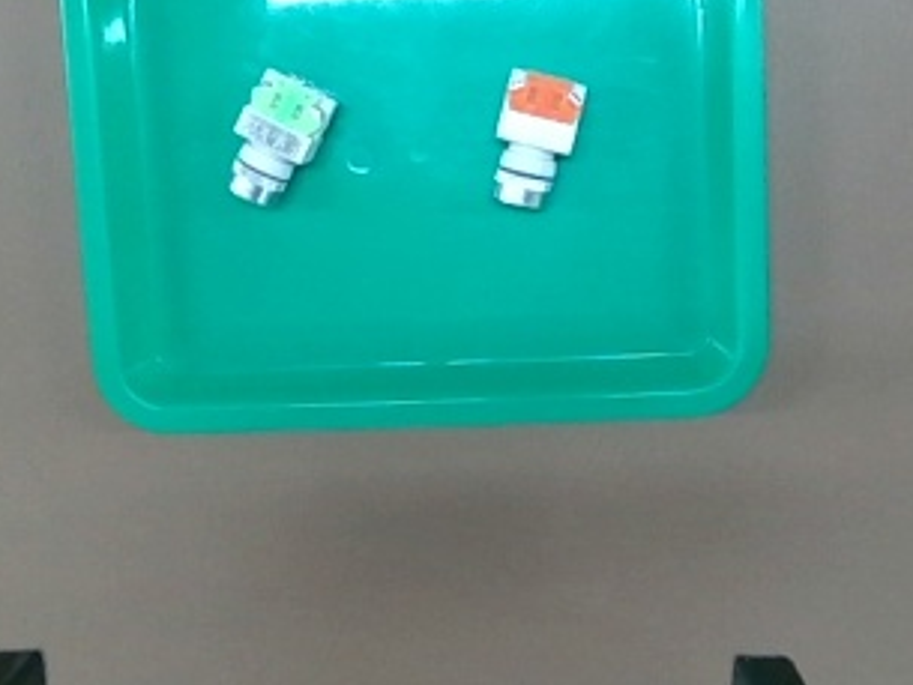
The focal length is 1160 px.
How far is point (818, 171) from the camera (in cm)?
57.1
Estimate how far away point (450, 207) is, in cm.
58.3
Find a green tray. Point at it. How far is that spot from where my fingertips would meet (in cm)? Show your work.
Where the fingertips would meet: pixel (394, 681), depth ≈ 16.4 cm
Green tray: pixel (381, 297), depth ≈ 59.1 cm
Forward = object depth - fingertip depth = 59.1 - 16.4 = 42.7 cm
Right of the fingertips ≈ -3.3 cm
Down from the fingertips ≈ -3.5 cm
Distance = sqrt(forward^2 + right^2 + down^2) = sqrt(42.7^2 + (-3.3)^2 + (-3.5)^2) = 43.0 cm
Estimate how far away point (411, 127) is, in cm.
58.0
